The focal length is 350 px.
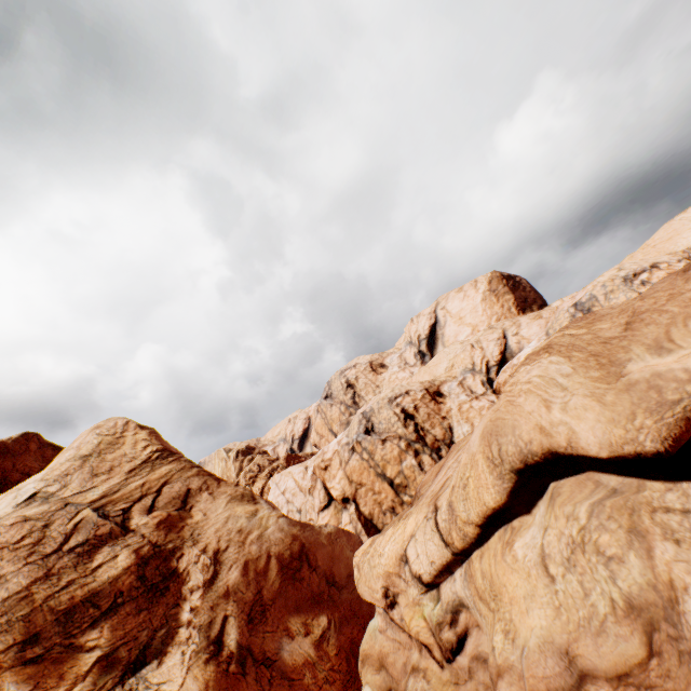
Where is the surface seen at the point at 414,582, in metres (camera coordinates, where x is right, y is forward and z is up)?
(2.58, 12.98, -8.91)

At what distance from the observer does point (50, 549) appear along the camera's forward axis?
751 inches

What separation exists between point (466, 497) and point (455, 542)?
185 cm

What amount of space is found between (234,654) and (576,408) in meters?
20.4

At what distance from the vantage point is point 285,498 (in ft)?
208

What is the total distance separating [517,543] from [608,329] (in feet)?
20.3

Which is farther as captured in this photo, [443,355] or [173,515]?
[443,355]

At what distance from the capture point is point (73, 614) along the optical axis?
1727cm

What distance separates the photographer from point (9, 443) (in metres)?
41.4

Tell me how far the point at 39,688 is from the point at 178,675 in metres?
5.87

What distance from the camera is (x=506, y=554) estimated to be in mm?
9539

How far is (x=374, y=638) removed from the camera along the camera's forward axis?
51.0ft

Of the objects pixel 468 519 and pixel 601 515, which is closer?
pixel 601 515

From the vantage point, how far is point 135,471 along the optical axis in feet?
87.0

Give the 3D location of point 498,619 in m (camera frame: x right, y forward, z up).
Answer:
(4.19, 9.47, -7.50)

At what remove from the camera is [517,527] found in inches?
389

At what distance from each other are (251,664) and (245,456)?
65.5 meters

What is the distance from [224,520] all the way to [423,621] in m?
15.2

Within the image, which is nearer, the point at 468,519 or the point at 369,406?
the point at 468,519

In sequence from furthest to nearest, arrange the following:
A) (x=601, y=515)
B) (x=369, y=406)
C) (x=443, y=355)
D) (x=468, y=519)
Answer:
(x=443, y=355) → (x=369, y=406) → (x=468, y=519) → (x=601, y=515)

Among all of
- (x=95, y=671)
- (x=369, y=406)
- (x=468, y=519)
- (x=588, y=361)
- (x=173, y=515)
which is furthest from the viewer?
(x=369, y=406)

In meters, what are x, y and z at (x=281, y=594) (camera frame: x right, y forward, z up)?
(-3.74, 20.12, -14.50)

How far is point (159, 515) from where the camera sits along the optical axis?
2278cm
